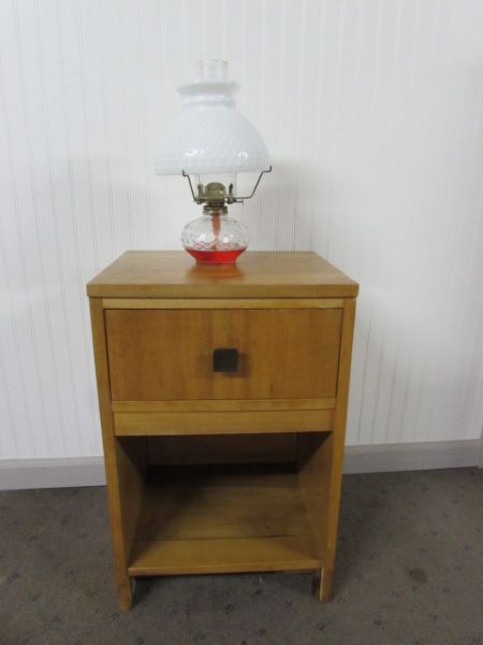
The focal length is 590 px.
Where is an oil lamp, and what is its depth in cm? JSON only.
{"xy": [213, 161], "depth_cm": 95.7}
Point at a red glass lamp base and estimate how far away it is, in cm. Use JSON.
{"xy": [215, 256], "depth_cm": 107.7}
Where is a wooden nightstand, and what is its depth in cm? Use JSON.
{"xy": [222, 413], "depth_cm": 100.4}
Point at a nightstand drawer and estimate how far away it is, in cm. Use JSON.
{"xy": [223, 354], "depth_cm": 95.8}
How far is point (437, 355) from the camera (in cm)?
146.2
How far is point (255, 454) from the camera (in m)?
1.415
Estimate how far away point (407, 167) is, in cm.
131.5
